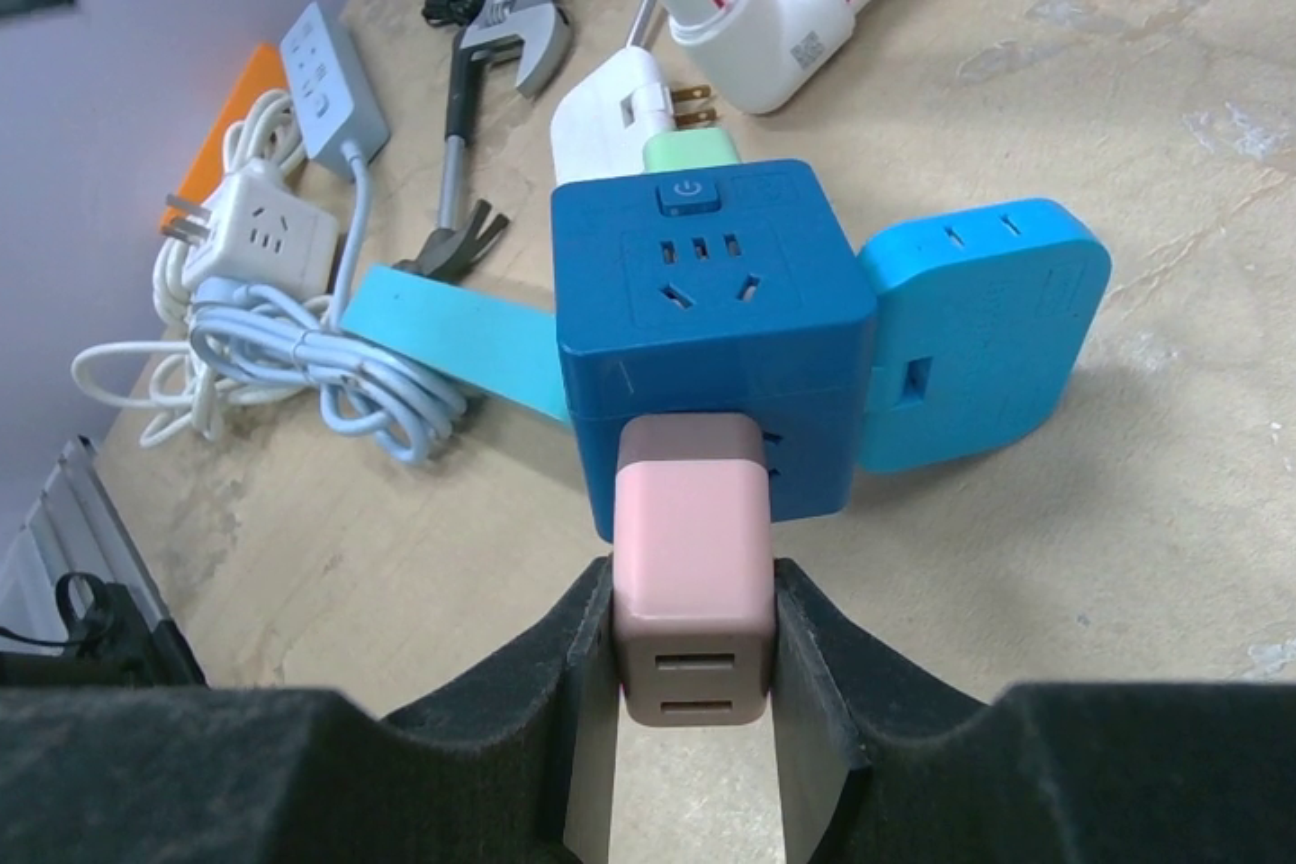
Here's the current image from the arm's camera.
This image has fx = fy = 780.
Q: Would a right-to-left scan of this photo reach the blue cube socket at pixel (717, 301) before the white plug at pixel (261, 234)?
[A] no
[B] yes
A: B
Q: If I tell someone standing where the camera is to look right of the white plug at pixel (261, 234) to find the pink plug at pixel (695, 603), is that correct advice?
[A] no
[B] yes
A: B
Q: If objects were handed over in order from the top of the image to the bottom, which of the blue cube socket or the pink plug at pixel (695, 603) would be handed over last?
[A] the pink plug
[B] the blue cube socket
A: A
